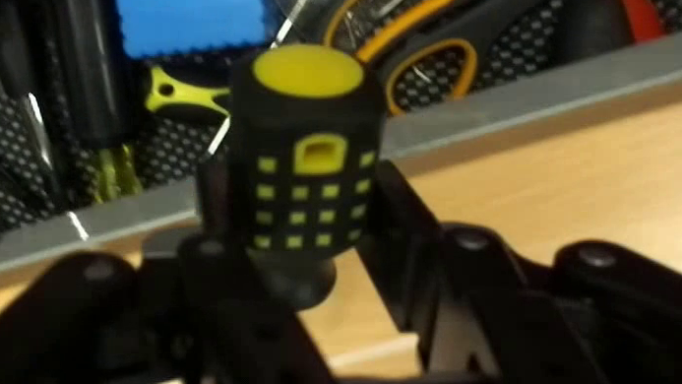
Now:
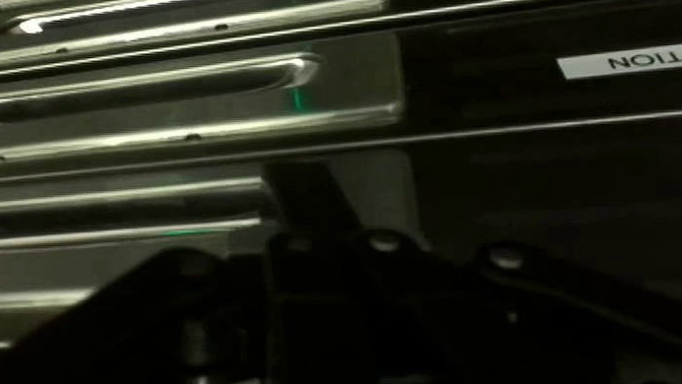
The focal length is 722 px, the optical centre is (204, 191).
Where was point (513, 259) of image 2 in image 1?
on the gripper
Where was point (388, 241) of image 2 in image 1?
on the gripper
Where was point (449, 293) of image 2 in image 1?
on the gripper
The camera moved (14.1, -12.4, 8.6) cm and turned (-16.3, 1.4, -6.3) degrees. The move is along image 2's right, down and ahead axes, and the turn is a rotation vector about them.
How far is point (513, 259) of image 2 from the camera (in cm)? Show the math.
In image 1: it moves with the camera, so can't triangulate
Estimated depth ≈ 12.2 cm
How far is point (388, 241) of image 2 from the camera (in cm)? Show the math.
In image 1: it moves with the camera, so can't triangulate
Estimated depth ≈ 13.0 cm
